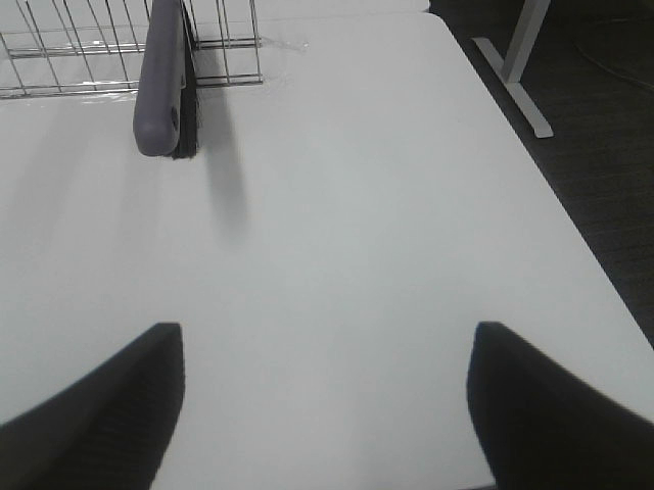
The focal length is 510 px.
[request] Point to the table leg, then give the depth in millimeters. Write "missing" for anything that's not in the picture.
[reply] (516, 60), 1715 mm
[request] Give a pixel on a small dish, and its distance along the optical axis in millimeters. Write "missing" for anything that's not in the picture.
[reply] missing
